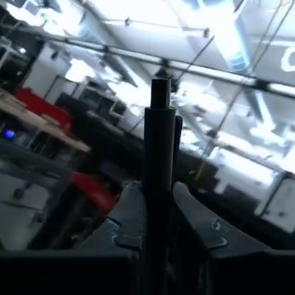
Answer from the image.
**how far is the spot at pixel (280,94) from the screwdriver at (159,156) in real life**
They're about 8.5ft apart.

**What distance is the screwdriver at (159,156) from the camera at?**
Approximately 0.3ft.

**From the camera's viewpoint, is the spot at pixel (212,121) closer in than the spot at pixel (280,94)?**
Nope

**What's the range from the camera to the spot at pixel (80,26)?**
Approximately 13.6ft.

